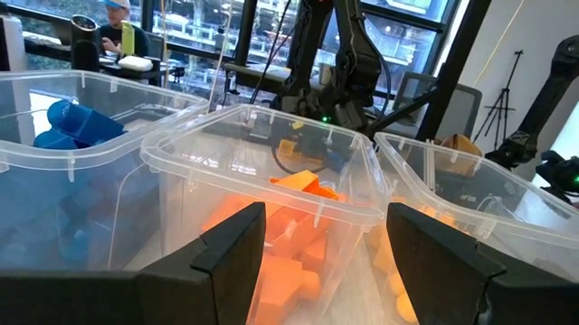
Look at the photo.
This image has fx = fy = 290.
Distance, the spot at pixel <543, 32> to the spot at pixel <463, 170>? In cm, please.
367 centimeters
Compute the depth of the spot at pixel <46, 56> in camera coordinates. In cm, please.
189 centimeters
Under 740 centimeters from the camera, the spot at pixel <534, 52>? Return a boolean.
true
